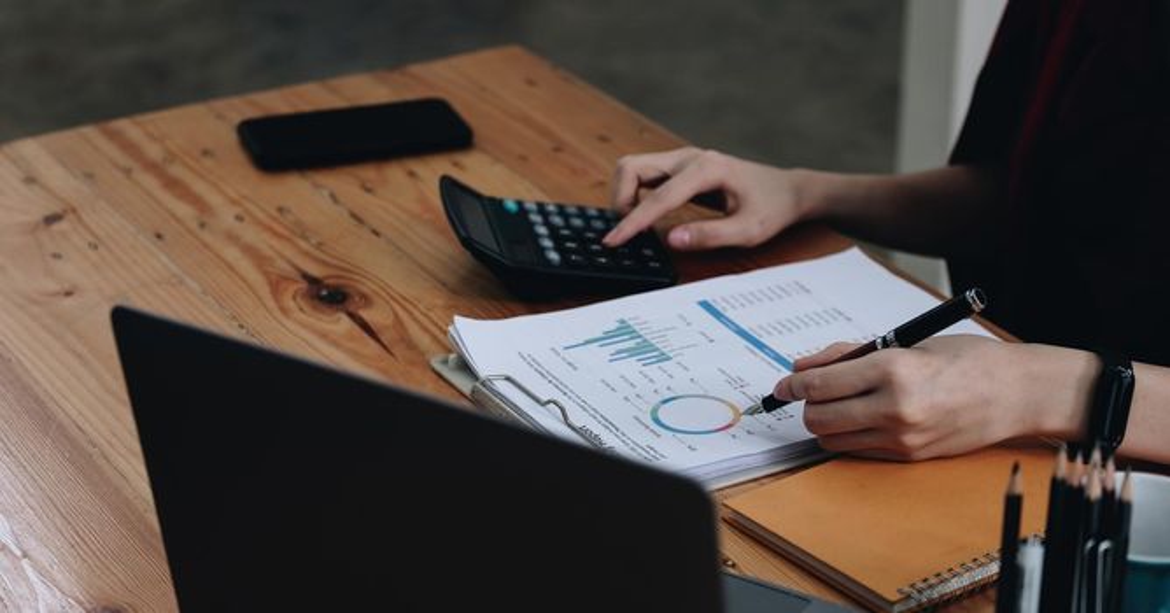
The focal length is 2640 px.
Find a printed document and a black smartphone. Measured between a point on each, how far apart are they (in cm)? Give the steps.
Printed document: at (692, 359), depth ~ 141.3 cm
Black smartphone: at (352, 133), depth ~ 173.2 cm
Difference in the image plane ~ 25.4 cm
Depth difference = 173.2 - 141.3 = 31.9 cm
Total distance = sqrt(difference in the image plane**2 + depth difference**2) = sqrt(25.4**2 + 31.9**2) = 40.8 cm
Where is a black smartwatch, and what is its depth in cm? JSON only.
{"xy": [1111, 403], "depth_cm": 132.1}
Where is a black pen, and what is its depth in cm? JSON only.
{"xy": [901, 337], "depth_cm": 133.6}
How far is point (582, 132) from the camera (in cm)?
176.6
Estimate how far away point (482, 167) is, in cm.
170.4
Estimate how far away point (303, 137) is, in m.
1.72
